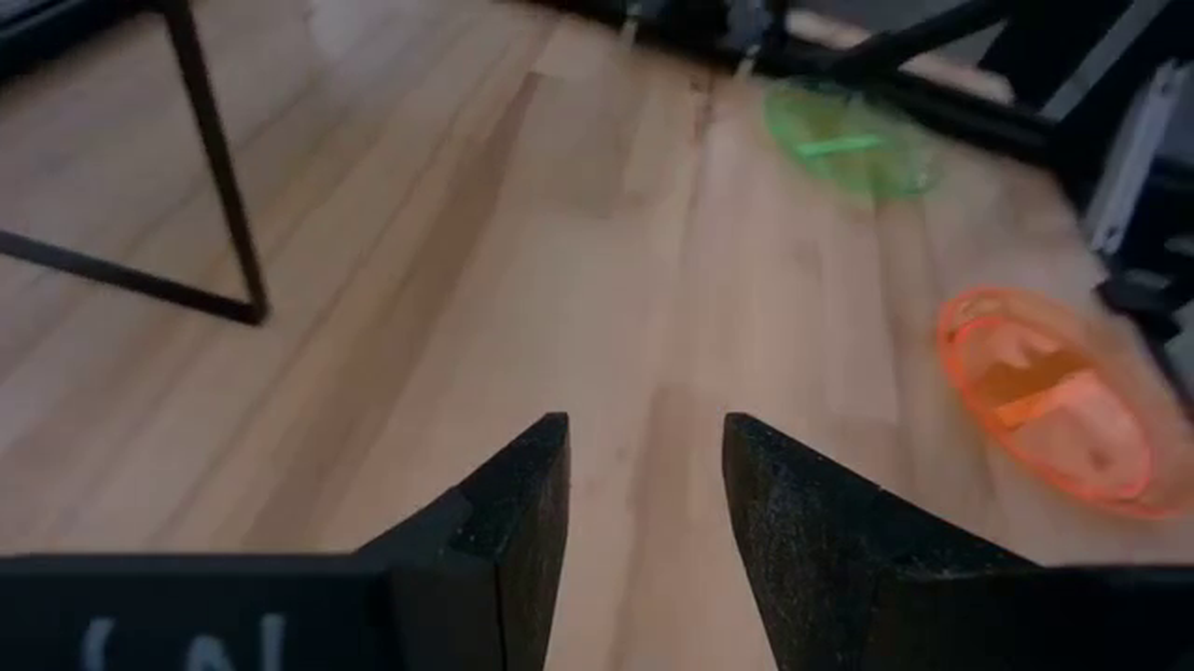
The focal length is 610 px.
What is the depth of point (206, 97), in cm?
19.2
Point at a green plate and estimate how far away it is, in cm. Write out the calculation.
Location: (855, 142)
Edges: (765, 103), (937, 180)
Apparent span = √((937 − 765)² + (180 − 103)²) = 188 px
Actual span ≈ 15.6 cm
Distance = focal length × actual span / apparent span = 610 × 15.6 / 188 = 50.6 cm
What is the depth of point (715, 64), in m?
0.54
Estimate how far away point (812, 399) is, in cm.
31.9
